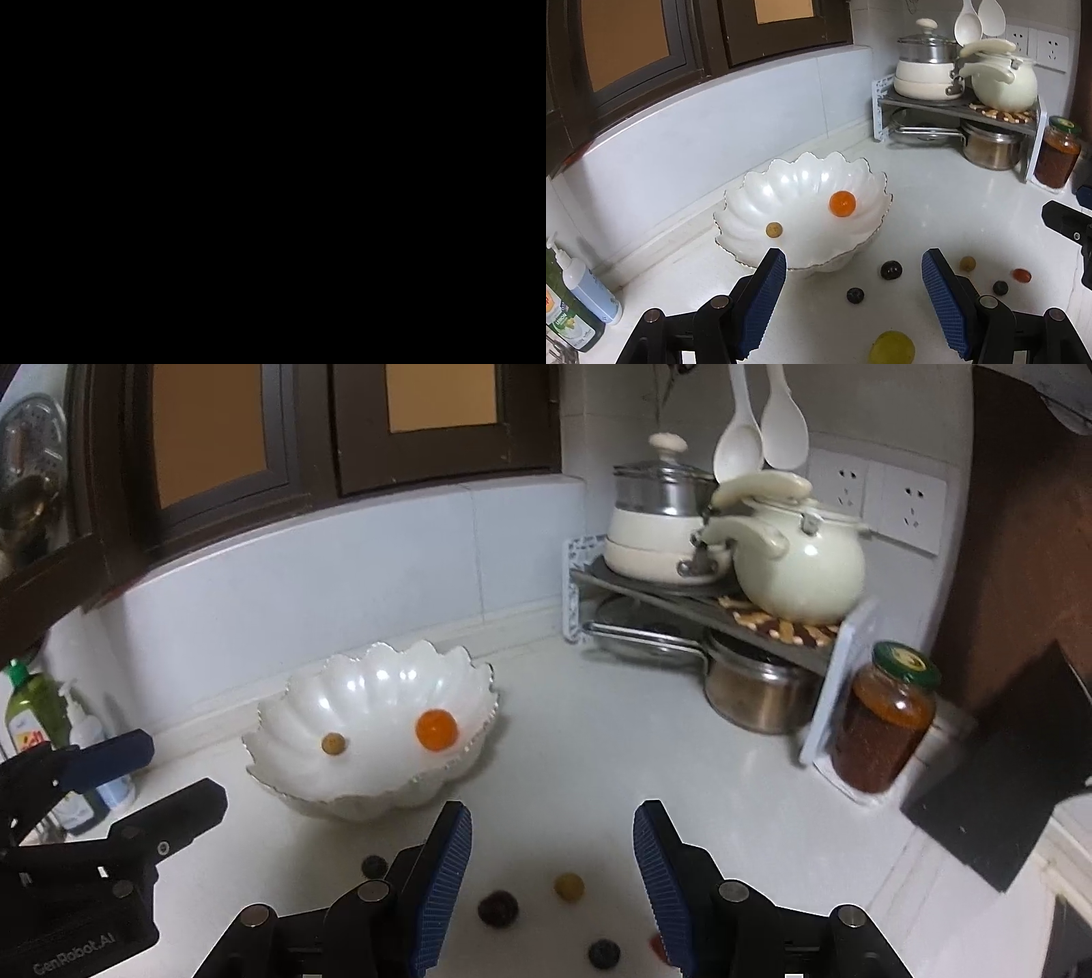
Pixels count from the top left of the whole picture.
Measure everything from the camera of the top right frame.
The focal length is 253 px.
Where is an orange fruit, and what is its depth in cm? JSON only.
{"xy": [842, 203], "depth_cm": 41.4}
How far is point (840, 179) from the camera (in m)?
0.475
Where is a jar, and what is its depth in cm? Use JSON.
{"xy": [1057, 155], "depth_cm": 39.0}
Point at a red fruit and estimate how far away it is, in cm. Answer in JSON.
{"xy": [1022, 274], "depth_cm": 28.3}
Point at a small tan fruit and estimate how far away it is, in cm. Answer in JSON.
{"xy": [773, 229], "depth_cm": 38.8}
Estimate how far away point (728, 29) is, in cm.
38.6
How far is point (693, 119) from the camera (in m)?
0.360
